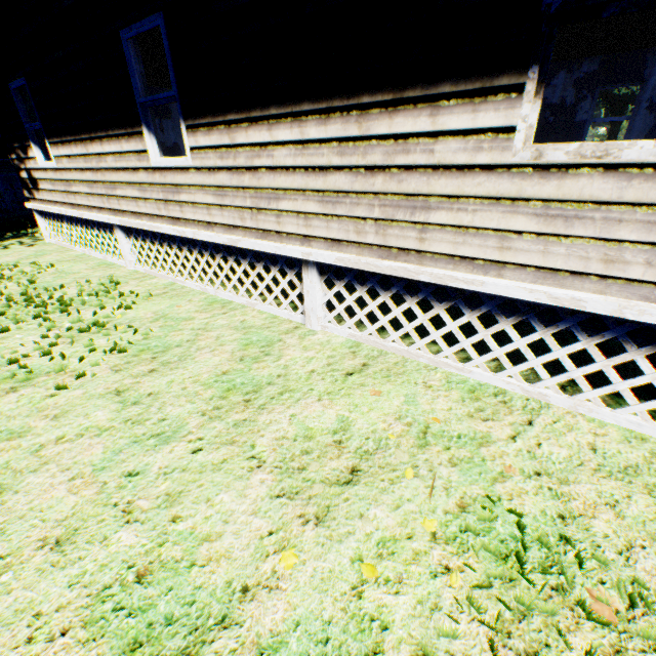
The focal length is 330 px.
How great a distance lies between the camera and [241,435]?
272 cm

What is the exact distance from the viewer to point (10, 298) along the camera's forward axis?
18.0 ft

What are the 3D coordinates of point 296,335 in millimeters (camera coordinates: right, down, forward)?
(-403, 99, 4227)

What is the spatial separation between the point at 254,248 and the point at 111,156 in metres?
3.69

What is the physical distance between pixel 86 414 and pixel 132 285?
377 centimetres

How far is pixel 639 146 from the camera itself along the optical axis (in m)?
2.04

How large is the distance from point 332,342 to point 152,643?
2948 mm

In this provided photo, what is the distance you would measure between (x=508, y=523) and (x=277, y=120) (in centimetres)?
403

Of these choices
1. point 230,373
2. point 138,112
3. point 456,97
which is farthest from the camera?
point 138,112

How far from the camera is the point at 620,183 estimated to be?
6.95 ft

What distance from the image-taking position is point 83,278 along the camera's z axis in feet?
21.5

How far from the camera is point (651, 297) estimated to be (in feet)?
7.37

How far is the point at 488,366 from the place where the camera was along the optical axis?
352 cm

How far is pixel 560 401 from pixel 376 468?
1.83 metres

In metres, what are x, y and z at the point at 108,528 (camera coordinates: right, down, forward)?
(-1.38, 1.26, 2.05)

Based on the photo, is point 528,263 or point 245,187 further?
point 245,187

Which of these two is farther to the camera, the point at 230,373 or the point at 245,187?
the point at 245,187

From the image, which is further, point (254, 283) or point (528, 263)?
point (254, 283)

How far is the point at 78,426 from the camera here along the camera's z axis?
285 cm

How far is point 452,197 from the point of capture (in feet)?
8.98

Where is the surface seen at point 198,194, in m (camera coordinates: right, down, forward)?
(-1.85, -1.91, 4.68)

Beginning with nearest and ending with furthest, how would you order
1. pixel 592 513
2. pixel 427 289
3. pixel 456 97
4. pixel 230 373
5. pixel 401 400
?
pixel 592 513 < pixel 456 97 < pixel 401 400 < pixel 427 289 < pixel 230 373

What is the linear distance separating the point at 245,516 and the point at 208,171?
13.6 ft
